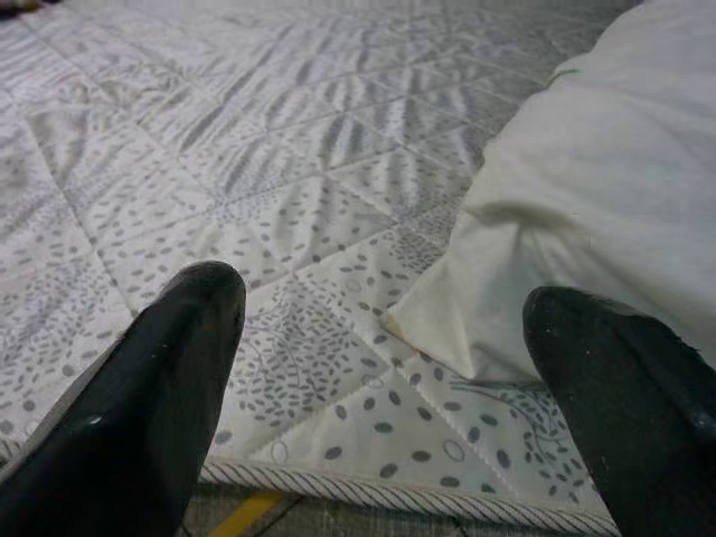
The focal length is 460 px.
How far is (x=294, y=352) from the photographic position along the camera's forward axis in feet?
0.865

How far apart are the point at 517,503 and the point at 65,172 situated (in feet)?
1.454

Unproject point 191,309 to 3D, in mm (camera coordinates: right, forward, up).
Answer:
(-28, 76, -7)

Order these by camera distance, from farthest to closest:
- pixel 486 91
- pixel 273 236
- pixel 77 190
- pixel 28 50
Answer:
pixel 28 50 > pixel 486 91 > pixel 77 190 > pixel 273 236

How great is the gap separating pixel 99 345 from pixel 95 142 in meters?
0.281

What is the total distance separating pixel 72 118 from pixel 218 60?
23.0 centimetres

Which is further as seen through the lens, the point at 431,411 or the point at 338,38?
the point at 338,38

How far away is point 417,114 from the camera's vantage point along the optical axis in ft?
1.701

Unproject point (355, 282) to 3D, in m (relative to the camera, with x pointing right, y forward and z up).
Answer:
(-0.003, 0.309, -0.010)

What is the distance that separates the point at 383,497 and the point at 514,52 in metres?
0.717

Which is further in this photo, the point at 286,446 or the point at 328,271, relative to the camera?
the point at 328,271

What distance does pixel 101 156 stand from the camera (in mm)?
434

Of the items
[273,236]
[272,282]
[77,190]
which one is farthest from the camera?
[77,190]

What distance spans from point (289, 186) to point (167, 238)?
112 mm

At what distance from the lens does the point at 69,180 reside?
0.401m

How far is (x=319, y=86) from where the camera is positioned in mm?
576

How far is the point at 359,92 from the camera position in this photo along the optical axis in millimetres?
566

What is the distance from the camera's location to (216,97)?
546mm

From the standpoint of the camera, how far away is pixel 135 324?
7.2cm

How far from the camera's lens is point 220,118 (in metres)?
0.502

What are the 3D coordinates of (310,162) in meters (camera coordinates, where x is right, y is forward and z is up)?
(-0.047, 0.430, 0.101)

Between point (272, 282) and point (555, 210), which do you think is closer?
point (555, 210)

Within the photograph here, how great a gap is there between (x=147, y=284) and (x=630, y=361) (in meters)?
0.299
